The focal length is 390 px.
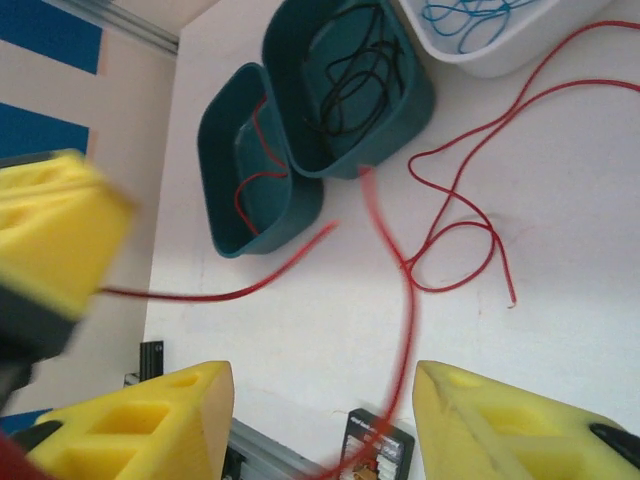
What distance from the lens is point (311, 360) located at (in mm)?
462

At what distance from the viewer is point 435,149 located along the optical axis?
0.382 meters

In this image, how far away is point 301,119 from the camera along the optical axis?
1.553 feet

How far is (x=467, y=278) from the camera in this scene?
0.346 metres

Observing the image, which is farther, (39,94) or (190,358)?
(39,94)

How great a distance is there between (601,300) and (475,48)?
24.3 cm

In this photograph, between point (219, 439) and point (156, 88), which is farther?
point (156, 88)

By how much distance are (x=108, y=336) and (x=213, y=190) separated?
1.474 ft

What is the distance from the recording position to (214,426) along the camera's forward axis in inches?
3.18

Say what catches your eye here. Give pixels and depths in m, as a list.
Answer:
- table (600, 220): 0.283 m

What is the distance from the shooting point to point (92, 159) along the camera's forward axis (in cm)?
77.0

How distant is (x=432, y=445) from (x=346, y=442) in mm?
353

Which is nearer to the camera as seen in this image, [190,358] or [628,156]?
[628,156]

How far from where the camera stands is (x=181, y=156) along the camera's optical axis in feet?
2.485

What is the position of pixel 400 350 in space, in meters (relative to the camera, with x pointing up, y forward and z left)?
(-0.108, 0.383, -0.080)

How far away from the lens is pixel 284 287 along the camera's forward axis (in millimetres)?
509

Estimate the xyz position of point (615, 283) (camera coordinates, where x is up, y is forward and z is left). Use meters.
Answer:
(-0.030, 0.273, -0.209)

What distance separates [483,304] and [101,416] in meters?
0.322
